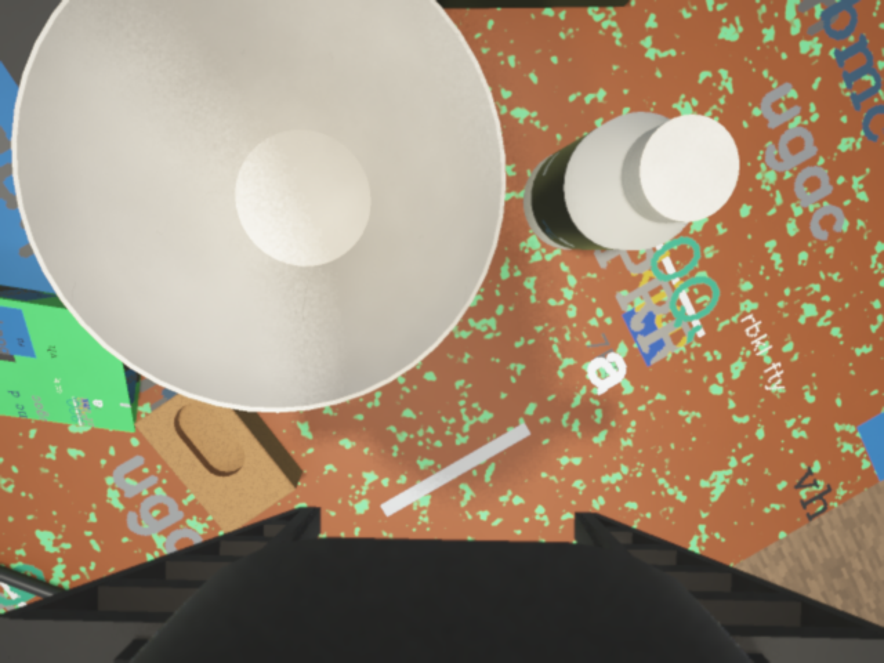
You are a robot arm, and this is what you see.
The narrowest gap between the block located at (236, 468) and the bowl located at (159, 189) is 3 cm.
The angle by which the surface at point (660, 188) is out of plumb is 90°.
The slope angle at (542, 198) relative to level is 90°.
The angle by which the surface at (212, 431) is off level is 0°.
